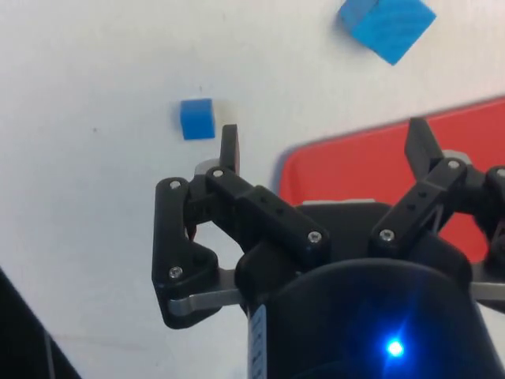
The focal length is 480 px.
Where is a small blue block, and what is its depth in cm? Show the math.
Pixel: (197, 114)
Endpoints: (195, 99), (198, 138)
Span in pixels = √((198 − 195)² + (138 − 99)²) = 39 px
Actual span ≈ 3.8 cm
Depth = focal length × actual span / span in pixels = 480 × 3.8 / 39 = 46.8 cm
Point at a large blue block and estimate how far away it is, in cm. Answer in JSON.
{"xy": [388, 27], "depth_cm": 37.6}
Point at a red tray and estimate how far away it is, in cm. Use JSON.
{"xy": [364, 165], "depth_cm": 51.8}
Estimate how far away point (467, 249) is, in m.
0.607
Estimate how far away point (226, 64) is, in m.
0.442
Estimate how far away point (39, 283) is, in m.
0.610
